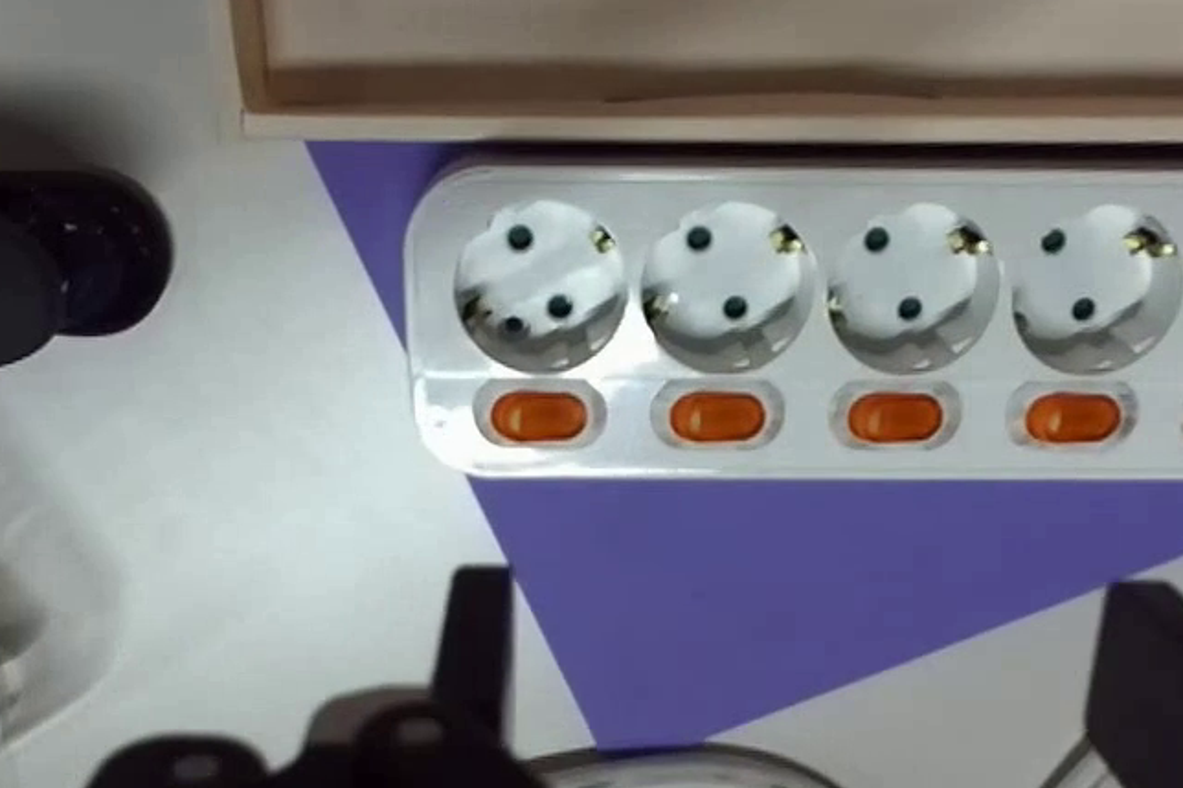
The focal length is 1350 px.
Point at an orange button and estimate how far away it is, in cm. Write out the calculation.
Pixel: (891, 417)
Endpoints: (847, 418), (945, 418)
Size in the image = 945 - 847 = 98 px
Real size ≈ 2.3 cm
Depth = focal length · real size / size in the image = 1350 · 2.3 / 98 = 31.7 cm
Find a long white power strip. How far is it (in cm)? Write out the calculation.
Pixel: (882, 320)
Endpoints: (1069, 476), (1072, 167)
Size in the image = √((1072 - 1069)² + (476 - 167)²) = 309 px
Real size ≈ 7.3 cm
Depth = focal length · real size / size in the image = 1350 · 7.3 / 309 = 31.9 cm
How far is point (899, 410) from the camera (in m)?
0.32
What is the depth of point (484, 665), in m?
0.14
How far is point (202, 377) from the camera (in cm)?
34.9
